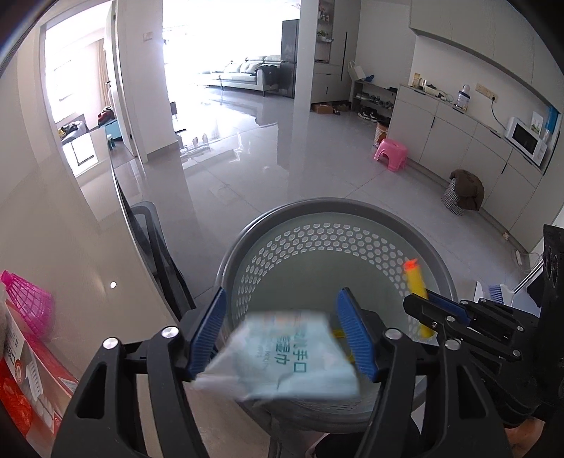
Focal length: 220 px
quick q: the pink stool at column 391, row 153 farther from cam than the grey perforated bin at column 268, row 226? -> Yes
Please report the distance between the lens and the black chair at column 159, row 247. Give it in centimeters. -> 59.1
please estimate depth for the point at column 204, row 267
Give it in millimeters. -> 1063
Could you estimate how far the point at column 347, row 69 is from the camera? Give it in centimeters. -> 283.9
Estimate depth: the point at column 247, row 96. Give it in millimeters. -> 3706
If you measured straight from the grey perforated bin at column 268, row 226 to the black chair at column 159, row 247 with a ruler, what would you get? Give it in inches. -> 19.8
